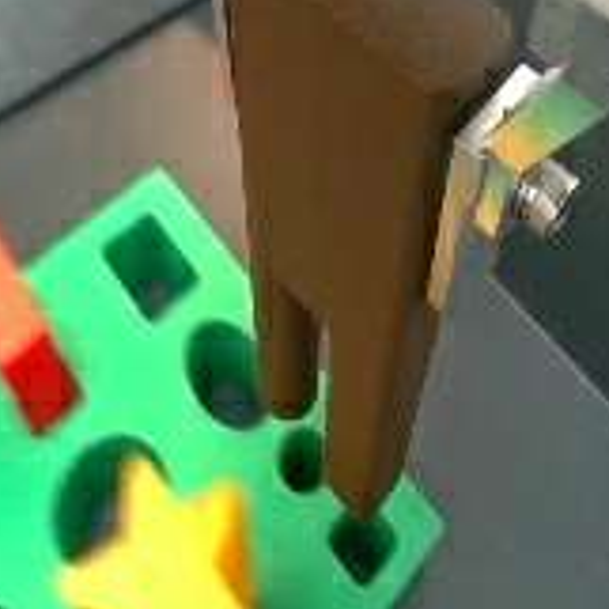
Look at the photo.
1. I need to know which is nearer the camera, point x=130, y=62 or point x=576, y=607.
point x=576, y=607
2. What is the depth value of point x=13, y=296? Measure in inches. No need to be exact. Leave out the unit.
10
3. In the actual world, point x=183, y=130 is how far from point x=130, y=62? Measure in inches. No need to be exact. Leave out the unit.
3
4. Which has the larger distance to the camera, point x=13, y=77 or point x=104, y=262?
point x=13, y=77
5. Which of point x=508, y=376 or point x=183, y=130 is the shorter distance from the camera?
point x=508, y=376
6. Point x=13, y=77 is how far from point x=104, y=262? Measure in inches. No need to be exact. Leave out the unit.
7
7. What's the length of the vector from point x=508, y=376 to point x=13, y=296? Measure in inches. No need to be exact. Leave out the unit.
11
